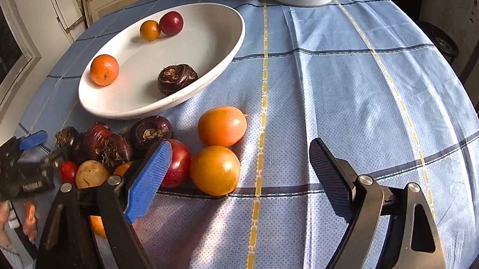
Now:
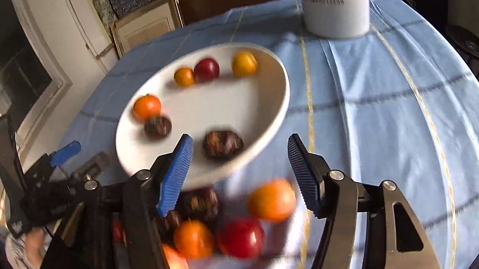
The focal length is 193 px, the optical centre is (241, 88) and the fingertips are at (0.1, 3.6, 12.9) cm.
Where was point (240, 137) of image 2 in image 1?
[194, 70]
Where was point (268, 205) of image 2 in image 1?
[216, 129]
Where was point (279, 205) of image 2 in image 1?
[227, 130]
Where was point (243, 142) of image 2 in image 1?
[197, 74]
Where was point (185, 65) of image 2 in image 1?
[151, 19]
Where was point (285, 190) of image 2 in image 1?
[235, 115]
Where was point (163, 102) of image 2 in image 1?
[127, 54]
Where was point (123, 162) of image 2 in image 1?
[83, 103]
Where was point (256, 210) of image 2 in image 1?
[206, 136]
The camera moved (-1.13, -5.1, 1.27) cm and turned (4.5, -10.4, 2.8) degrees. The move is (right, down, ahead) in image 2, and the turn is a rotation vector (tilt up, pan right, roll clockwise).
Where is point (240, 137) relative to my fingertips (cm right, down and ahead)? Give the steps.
In image 1: (194, 70)
Lens distortion: small
Without the rotation = (194, 70) rotated by (-4.5, 10.4, -2.8) degrees = (230, 87)
Parallax in y = 87 - 137 = -50 px
Pixels from centre = 87 - 88 = -1 px
Depth = (focal length * move down - pixels from centre * move ahead) / parallax = (193 * (-5.1) - (-1) * 1.27) / (-50) = (-984.3 - (-1.27)) / (-50) = -983.03 / (-50) = 19.7 cm
Right of the camera = (x - centre x) * depth / focal length = (240 - 241) * 19.7 / 193 = -0.1 cm
Down from the camera = (y - centre y) * depth / focal length = (137 - 88) * 19.7 / 193 = 5.0 cm
Offset = (right, down, depth) - fingertips = (-0.1, 5.0, 19.7) - (0.1, 3.6, 12.9) = (-0.2, 1.4, 6.8) cm
Between the fingers? no
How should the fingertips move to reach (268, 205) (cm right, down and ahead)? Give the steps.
In image 1: (216, 129)
Lens distortion: too large to triangulate
Depth by eye: about 12.8 cm
Right of the camera: about 2.1 cm
Down from the camera: about 9.0 cm
Offset = (right, down, depth) - fingertips = (2.1, 9.0, 12.8) - (0.1, 3.6, 12.9) = (2.0, 5.4, -0.1) cm
Between the fingers? no
